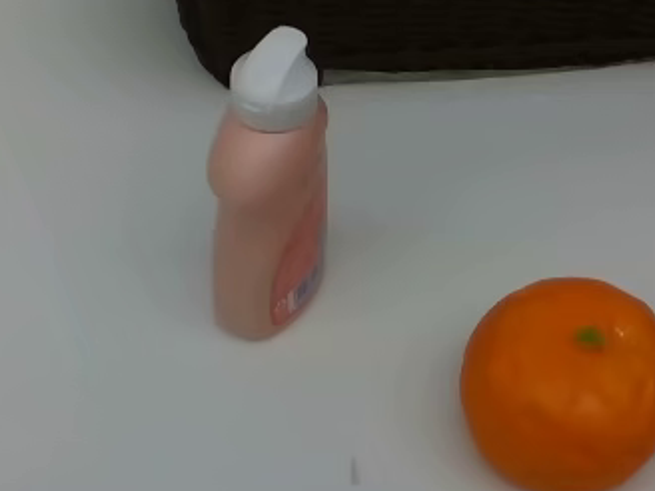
<question>Which of the surface at x=282, y=400 and the surface at x=34, y=138 is at the front, depth-wise?</question>
<answer>the surface at x=282, y=400</answer>
<question>How far into the scene is the surface at x=444, y=222, counting from the camera, in inches? No need to be exact.</question>
<answer>19 in</answer>
<question>Estimate the real-world distance between the surface at x=444, y=222 and the surface at x=34, y=138. Measure in inches. No need to be exact.</question>
<answer>7 in</answer>
